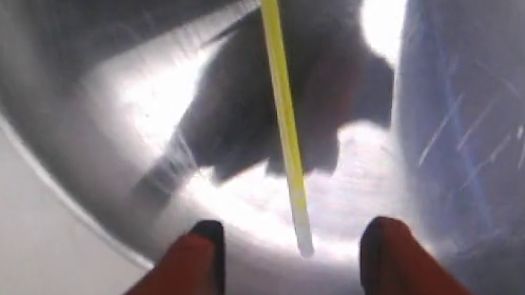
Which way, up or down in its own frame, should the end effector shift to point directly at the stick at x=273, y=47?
Up
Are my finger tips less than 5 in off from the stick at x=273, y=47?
Yes
